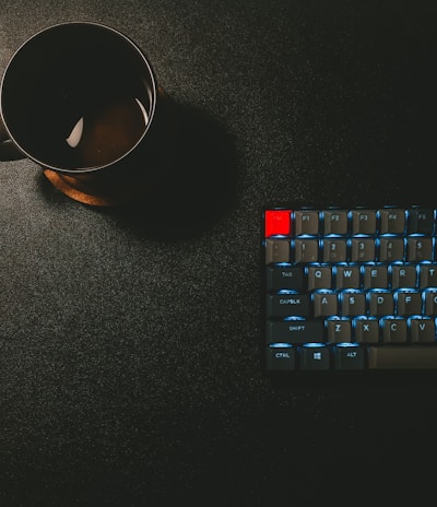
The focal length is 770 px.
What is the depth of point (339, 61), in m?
0.581
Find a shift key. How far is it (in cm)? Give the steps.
Position in the image: (294, 331)
Opposite edges: (266, 331), (322, 331)
Size in pixels = 322 - 266 = 56 px
Physical size ≈ 4.0 cm
Distance from the camera = focal length * physical size / size in pixels = 770 * 4.0 / 56 = 55.0 cm
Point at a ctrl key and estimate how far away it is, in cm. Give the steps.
Position in the image: (280, 357)
Opposite edges: (266, 358), (295, 356)
Size in pixels = sqrt((295 - 266)^2 + (358 - 356)^2) = 29 px
Physical size ≈ 2.1 cm
Distance from the camera = focal length * physical size / size in pixels = 770 * 2.1 / 29 = 55.8 cm
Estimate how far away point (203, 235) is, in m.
0.575
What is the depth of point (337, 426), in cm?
56.9
